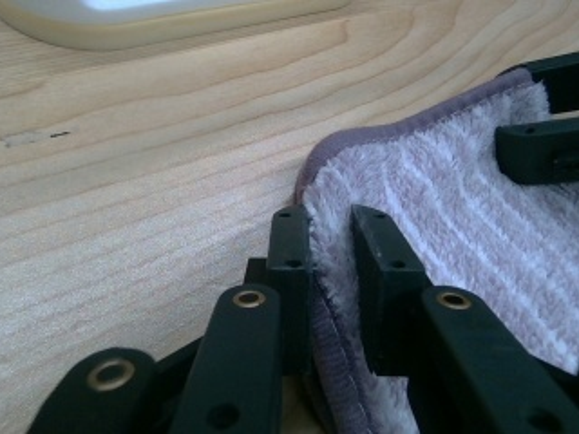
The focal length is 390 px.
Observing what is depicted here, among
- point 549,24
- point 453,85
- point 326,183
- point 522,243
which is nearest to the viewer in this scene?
point 326,183

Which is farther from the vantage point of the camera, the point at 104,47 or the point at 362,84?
the point at 362,84

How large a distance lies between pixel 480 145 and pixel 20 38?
16.4 cm

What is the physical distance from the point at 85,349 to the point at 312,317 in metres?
0.052

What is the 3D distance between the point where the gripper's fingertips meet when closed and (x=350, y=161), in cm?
2.5

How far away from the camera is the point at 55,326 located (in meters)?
0.090

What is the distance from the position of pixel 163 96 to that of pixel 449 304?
0.372ft

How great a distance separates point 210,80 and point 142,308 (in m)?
0.087

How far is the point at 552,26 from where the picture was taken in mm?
258

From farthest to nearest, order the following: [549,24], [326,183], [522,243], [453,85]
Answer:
[549,24], [453,85], [522,243], [326,183]

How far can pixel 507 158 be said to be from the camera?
132 millimetres

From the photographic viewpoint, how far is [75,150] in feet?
0.376

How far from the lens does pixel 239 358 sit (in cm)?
5.5

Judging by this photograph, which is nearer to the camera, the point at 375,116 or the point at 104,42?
the point at 104,42

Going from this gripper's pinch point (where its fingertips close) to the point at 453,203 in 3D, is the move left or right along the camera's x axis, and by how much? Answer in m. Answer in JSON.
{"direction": "right", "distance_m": 0.042}

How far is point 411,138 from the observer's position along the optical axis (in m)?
0.134

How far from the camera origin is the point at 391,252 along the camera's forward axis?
7.8cm

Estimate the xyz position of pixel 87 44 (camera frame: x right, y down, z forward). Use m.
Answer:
(-0.069, -0.059, 0.134)

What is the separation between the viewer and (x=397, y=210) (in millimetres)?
115

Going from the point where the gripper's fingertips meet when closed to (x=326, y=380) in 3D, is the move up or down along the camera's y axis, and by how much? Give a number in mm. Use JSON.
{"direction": "down", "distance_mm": 26}

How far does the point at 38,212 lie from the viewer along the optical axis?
0.102 metres

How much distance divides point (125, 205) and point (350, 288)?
0.066 m

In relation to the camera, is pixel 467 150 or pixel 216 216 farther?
pixel 467 150

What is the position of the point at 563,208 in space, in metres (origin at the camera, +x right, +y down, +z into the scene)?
(0.101, -0.003, 0.144)

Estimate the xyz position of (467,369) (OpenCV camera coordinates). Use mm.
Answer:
(24, 20, 52)

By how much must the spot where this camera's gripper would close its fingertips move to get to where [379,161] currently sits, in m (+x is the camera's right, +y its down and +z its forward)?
(0.018, -0.025, 0.008)

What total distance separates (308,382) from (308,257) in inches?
1.09
